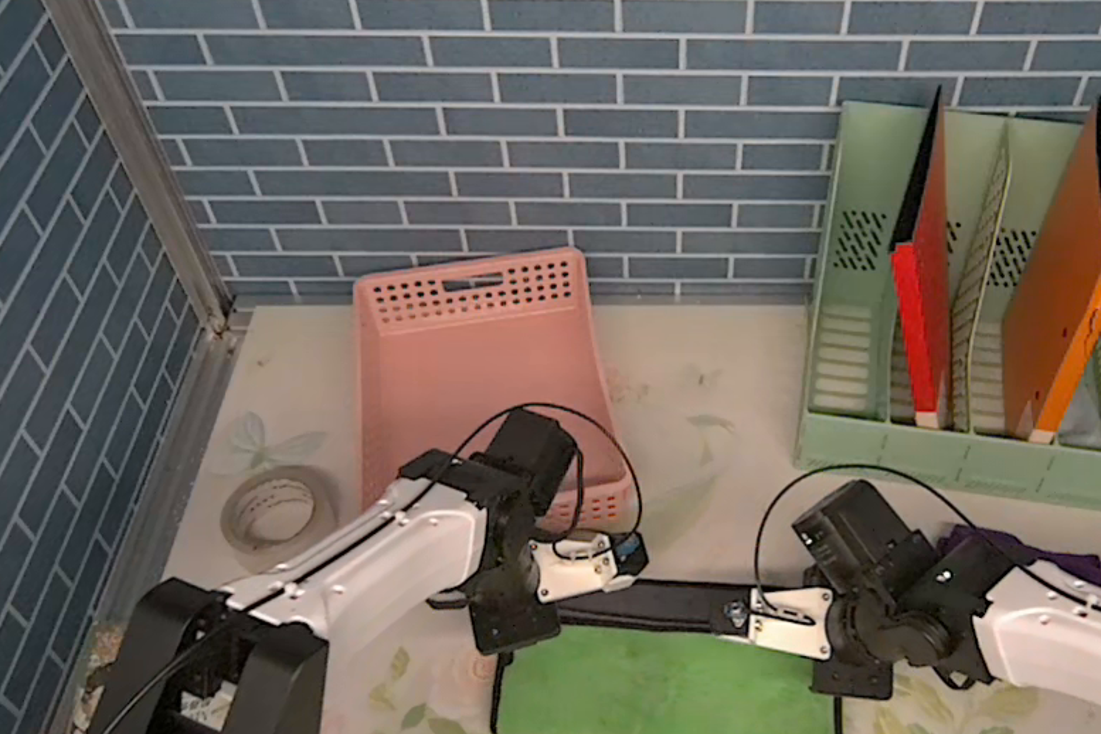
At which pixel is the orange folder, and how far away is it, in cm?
(1052, 337), 93.5 cm
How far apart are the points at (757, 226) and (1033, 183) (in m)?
0.297
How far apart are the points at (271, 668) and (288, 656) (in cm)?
0.8
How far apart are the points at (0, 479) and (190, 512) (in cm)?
20.6
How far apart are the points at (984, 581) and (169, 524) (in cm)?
82.0
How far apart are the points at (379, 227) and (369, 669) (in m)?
0.512
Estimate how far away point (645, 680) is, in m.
0.920
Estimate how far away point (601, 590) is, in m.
0.852
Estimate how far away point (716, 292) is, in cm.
125.1
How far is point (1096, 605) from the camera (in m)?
0.574
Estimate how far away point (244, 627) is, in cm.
49.8
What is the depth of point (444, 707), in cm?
92.1
